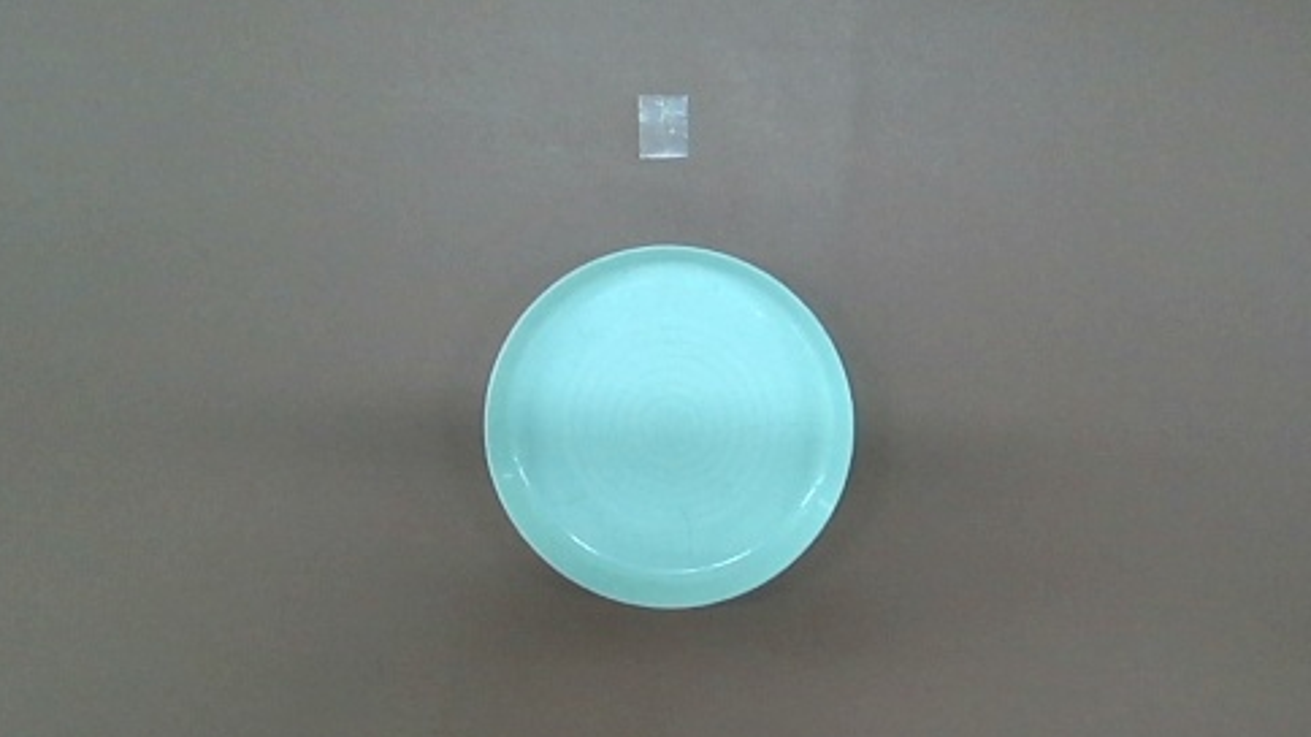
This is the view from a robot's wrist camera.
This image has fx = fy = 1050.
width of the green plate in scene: 183 millimeters.
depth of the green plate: 536 millimeters.
